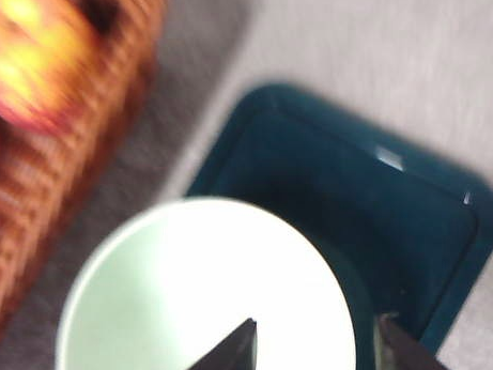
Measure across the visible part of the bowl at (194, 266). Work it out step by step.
Actual size ≈ 13.1 cm
Opposite edges: (65, 305), (355, 358)
Size in pixels = √((355 − 65)² + (358 − 305)²) = 295 px
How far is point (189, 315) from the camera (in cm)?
25.6
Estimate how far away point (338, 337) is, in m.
0.20
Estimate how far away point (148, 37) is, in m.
0.23
